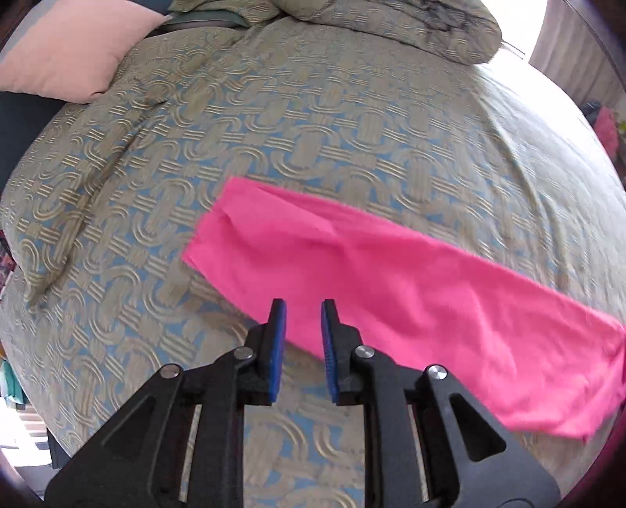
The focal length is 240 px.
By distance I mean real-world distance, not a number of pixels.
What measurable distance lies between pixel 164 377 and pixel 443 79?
1.667ft

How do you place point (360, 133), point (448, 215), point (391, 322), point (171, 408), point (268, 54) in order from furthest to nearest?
point (268, 54)
point (360, 133)
point (448, 215)
point (391, 322)
point (171, 408)

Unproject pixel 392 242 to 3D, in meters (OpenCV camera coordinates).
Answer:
(0.063, -0.005, 0.161)

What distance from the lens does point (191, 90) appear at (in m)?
0.258

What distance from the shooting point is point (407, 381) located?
6.6 cm

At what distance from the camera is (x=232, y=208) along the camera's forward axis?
0.178 meters

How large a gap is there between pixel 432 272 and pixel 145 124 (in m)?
0.363

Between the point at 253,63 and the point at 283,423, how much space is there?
1.438 ft

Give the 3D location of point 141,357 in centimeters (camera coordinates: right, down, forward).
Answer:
(-13.0, 8.7, 14.8)

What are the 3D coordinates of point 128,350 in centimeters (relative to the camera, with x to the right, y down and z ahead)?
(-14.5, 8.4, 14.9)

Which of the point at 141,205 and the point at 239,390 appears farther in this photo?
the point at 141,205

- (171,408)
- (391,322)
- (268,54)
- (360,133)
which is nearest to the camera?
(171,408)

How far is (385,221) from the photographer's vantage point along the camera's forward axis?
0.559 ft

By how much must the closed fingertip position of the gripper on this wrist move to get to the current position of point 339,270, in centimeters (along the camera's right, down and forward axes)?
(2.5, -2.1, 3.0)

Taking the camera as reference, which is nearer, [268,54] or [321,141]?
[321,141]

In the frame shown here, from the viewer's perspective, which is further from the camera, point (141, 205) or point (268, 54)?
point (268, 54)

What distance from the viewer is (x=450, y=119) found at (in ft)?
0.790

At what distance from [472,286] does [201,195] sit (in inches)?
9.54

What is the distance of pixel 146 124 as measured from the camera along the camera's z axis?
0.237 meters

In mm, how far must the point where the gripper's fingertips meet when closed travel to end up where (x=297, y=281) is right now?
32

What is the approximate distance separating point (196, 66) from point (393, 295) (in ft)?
1.380

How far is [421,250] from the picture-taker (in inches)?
6.27

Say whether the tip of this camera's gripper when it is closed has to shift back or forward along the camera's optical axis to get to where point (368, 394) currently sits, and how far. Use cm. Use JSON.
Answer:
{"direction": "back", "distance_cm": 6.9}

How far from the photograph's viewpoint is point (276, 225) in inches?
6.58

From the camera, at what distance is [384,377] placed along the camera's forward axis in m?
0.063

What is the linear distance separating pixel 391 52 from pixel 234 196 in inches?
17.10

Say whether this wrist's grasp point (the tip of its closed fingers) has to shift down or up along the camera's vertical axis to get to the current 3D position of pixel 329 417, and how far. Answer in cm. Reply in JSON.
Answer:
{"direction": "down", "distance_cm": 7.6}
